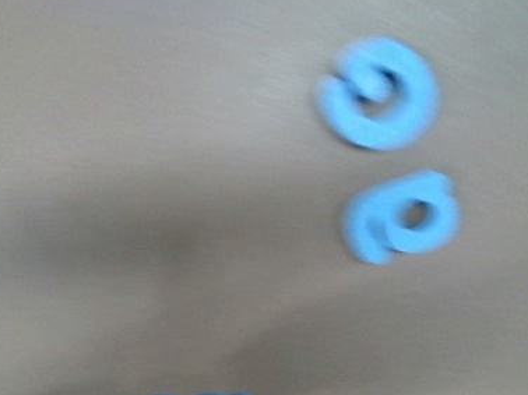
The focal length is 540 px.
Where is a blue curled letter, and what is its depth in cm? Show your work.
Position in the image: (379, 69)
Edges: (335, 63), (424, 129)
Size in pixels = √((424 - 335)² + (129 - 63)²) = 111 px
Physical size ≈ 3.4 cm
Depth = focal length · physical size / size in pixels = 540 · 3.4 / 111 = 16.5 cm
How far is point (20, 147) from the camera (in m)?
0.174
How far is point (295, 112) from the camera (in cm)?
16.8
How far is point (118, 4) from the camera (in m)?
0.164
